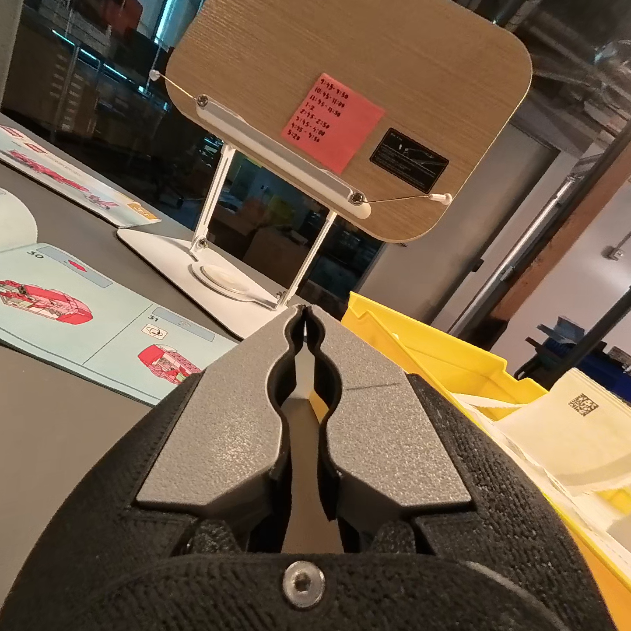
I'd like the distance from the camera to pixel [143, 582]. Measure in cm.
4.7

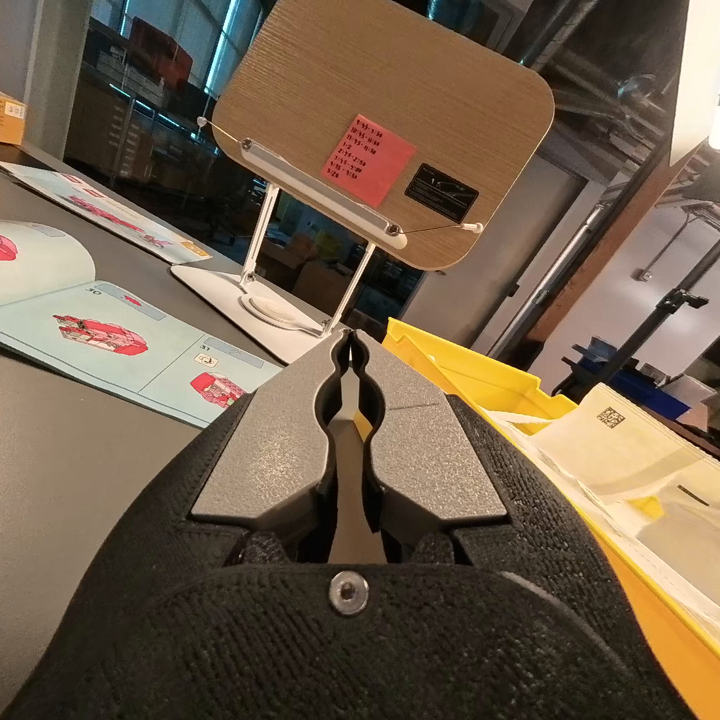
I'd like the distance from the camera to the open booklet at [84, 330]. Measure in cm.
22.2

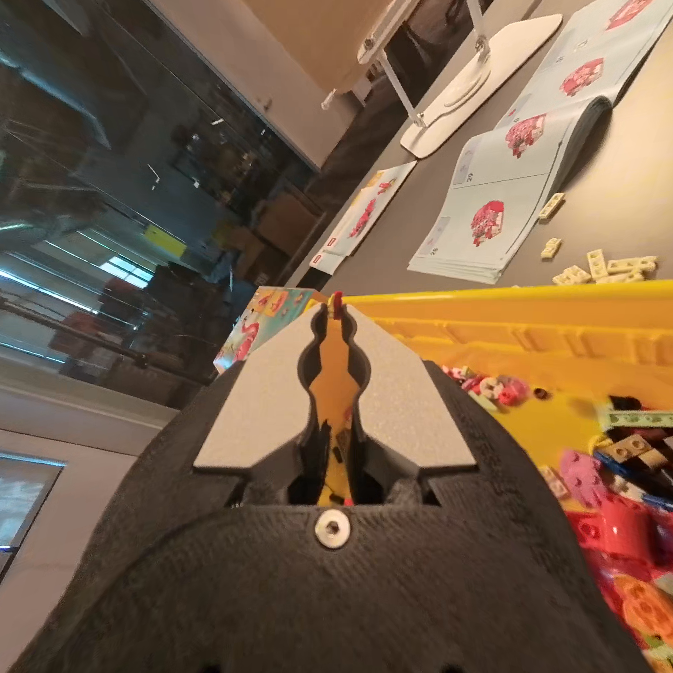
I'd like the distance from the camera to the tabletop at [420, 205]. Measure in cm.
41.4

